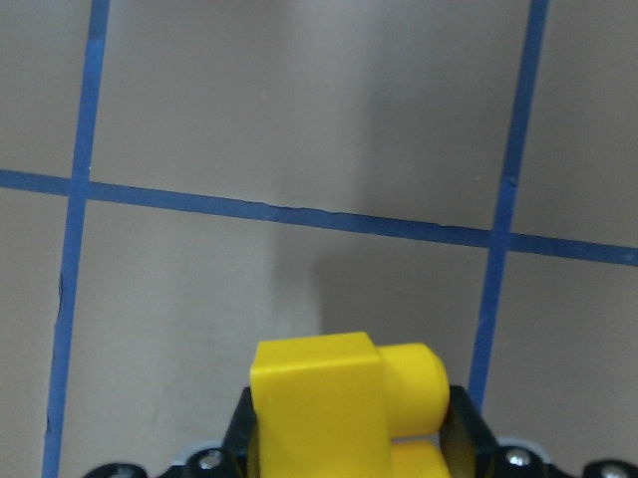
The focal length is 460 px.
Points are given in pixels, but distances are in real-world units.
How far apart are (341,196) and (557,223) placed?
0.402 ft

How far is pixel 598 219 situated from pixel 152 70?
265 mm

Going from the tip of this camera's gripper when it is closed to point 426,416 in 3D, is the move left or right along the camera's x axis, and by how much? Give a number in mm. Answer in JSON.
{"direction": "right", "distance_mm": 18}

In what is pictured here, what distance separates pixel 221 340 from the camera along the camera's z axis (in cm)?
26.5

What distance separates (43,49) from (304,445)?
10.24 inches

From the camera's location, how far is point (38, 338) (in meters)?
0.266

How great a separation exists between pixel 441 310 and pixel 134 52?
0.743 feet

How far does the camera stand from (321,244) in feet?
0.860

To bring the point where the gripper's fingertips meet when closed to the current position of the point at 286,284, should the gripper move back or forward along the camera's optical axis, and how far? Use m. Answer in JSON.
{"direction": "forward", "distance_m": 0.103}

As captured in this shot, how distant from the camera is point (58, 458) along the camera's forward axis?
0.269 meters

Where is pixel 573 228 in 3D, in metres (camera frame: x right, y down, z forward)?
(0.142, -0.007, 0.260)

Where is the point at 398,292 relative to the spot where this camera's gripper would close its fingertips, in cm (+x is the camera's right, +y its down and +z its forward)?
(3.1, -2.8, 10.2)

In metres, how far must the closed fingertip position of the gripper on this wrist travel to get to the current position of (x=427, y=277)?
0.118

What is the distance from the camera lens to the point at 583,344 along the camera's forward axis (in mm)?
263

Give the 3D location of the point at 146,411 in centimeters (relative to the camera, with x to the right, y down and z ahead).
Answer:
(-10.1, 9.9, 26.7)

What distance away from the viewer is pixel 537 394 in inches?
10.40

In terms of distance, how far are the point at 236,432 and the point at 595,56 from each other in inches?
10.57

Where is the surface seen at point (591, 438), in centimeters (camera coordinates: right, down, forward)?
(15.5, 11.4, 26.5)

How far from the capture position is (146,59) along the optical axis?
26.0 cm

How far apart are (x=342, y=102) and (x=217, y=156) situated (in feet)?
0.251

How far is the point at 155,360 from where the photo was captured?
0.265 m

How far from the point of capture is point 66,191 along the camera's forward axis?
263 mm
